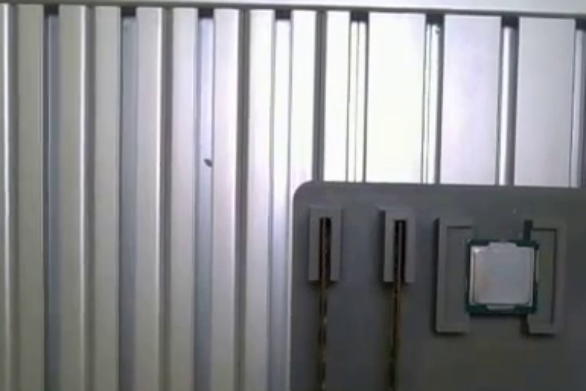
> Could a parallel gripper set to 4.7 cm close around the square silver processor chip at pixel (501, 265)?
Yes.
